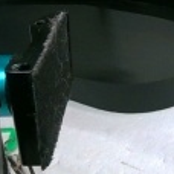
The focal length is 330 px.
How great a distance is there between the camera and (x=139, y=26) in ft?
1.06

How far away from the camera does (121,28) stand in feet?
1.08

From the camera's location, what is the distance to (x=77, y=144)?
0.24 meters

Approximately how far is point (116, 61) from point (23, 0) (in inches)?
3.69

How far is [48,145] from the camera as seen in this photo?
0.09m

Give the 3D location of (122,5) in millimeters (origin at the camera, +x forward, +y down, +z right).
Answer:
(355, -89, 40)

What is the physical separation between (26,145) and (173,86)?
16.0 centimetres

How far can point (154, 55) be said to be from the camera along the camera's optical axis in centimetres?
28.8

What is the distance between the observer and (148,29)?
0.32 meters

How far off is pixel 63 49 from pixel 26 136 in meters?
0.03

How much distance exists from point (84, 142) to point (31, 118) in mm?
155

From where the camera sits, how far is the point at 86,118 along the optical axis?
252 mm

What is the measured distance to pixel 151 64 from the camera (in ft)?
0.92

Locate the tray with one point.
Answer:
[153,78]

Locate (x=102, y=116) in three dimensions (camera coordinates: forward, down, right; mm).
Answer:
(249, 22, 13)
